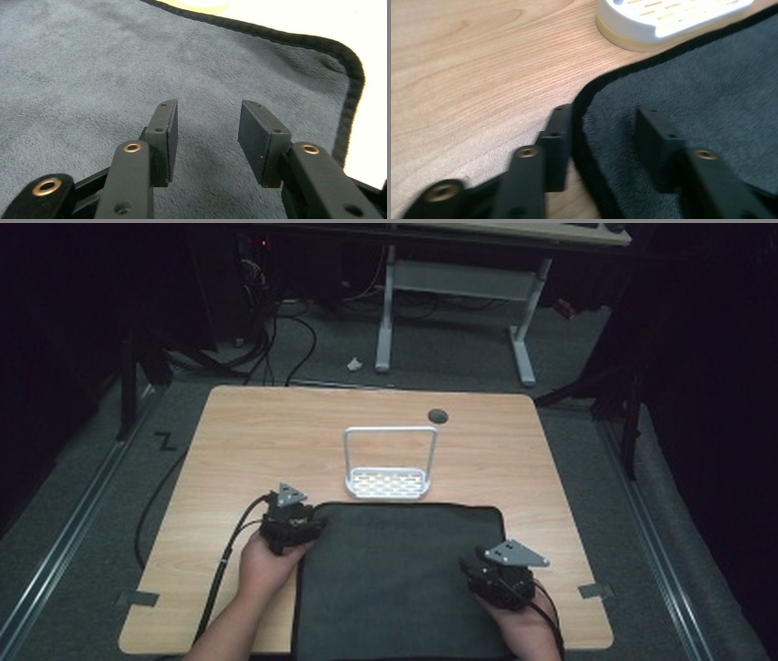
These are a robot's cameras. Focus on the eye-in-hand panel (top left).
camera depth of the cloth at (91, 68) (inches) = 6.7
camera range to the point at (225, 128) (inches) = 5.4
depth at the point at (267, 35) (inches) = 7.8
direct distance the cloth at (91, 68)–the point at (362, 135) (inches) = 8.6
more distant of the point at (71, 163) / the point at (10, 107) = point at (10, 107)
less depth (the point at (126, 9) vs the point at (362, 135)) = point at (362, 135)
